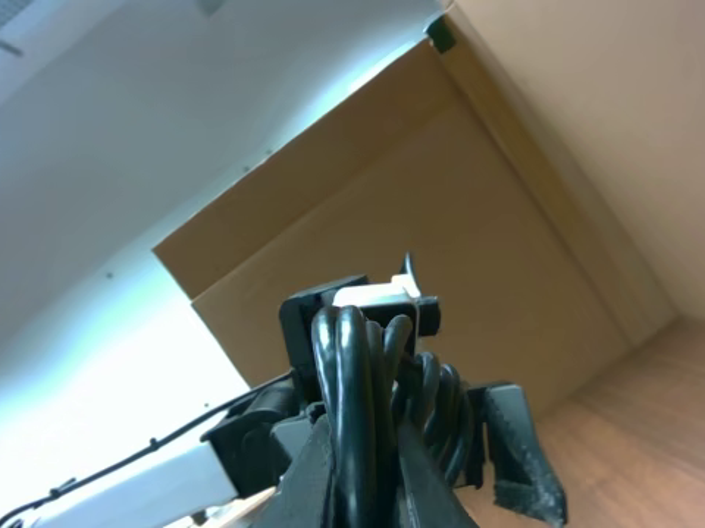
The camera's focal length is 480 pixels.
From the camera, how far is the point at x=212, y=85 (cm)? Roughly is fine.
About 240 centimetres.
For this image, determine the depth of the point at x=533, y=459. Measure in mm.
The point at x=533, y=459 sits about 218 millimetres away.
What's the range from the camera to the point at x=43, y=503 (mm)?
About 383 millimetres from the camera.
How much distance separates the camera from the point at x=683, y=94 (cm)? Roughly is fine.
Approximately 58 centimetres.
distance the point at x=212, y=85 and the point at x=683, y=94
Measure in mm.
I get 2238 millimetres.
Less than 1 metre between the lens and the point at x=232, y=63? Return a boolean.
False
